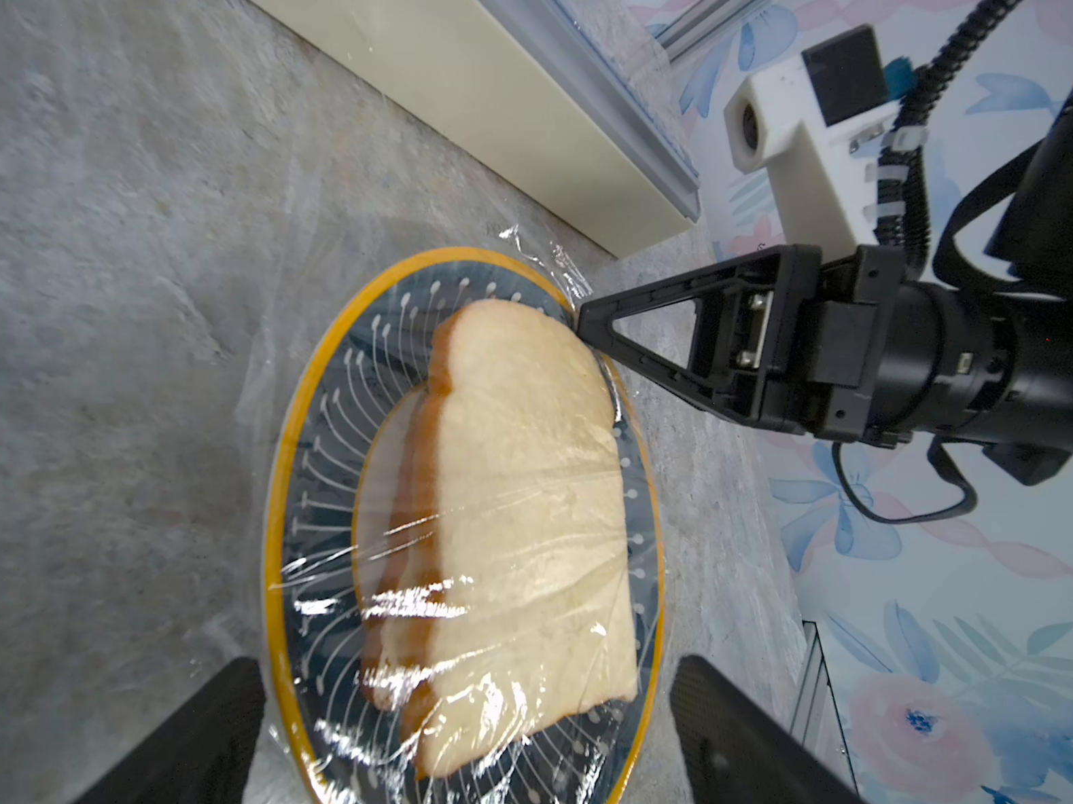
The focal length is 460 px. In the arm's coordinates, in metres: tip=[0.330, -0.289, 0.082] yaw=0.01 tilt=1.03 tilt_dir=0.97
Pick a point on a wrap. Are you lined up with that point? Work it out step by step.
Wrap: pixel (428, 599)
Where the gripper would land if lowered vertically: (407, 658)
Gap right in the image ≈ 0.004 m
Gap up in the image ≈ 0.013 m
Image right, in the arm's axes = (cos(yaw), sin(yaw)) = (cos(0.01), sin(0.01)) = (1.000, 0.010)
Image up, in the arm's axes = (-sin(yaw), cos(yaw)) = (-0.010, 1.000)
Move = gap right · image right + gap up · image up = 0.004 · (1.000, 0.010) + 0.013 · (-0.010, 1.000) = (0.004, 0.013) m
Target = tip + move = (0.330, -0.289) + (0.004, 0.013) = (0.334, -0.276) m
Distance to move = √(0.004² + 0.013²) = 0.014 m
Lined up (within 0.02 m)? 0.014 < 0.02, so yes
